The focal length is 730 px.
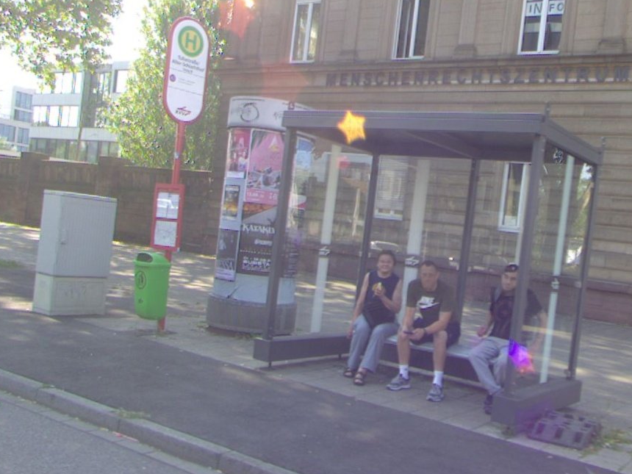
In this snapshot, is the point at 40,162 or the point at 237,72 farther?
the point at 40,162

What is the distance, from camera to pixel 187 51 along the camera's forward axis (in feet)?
28.5

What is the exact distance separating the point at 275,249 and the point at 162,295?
1944 millimetres

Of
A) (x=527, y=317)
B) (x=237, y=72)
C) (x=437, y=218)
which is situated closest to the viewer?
(x=527, y=317)

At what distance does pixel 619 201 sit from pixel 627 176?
53 centimetres

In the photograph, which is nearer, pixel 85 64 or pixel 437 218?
pixel 437 218

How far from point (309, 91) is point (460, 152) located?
42.2 ft

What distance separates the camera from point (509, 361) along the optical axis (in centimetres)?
620

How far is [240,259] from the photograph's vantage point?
8.88m

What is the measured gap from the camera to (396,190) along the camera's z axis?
1802 centimetres

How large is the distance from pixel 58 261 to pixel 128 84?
35.0 metres

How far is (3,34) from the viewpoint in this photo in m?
27.3

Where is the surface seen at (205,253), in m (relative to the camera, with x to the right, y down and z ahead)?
(-3.17, 0.49, 21.75)

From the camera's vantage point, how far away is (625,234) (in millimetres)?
14029

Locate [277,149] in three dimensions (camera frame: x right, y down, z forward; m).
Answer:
(-0.44, -1.00, 8.86)

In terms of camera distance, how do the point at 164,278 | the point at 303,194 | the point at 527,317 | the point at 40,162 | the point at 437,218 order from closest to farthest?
the point at 527,317, the point at 164,278, the point at 303,194, the point at 437,218, the point at 40,162

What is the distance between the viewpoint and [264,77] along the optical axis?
2065 centimetres

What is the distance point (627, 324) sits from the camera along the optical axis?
13.8m

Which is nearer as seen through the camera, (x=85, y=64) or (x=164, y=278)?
(x=164, y=278)

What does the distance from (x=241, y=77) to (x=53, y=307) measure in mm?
13162

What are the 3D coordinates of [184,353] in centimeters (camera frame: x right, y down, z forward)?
(-133, 115, 764)

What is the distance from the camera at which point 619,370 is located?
29.6ft

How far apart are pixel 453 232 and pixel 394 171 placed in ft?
8.12
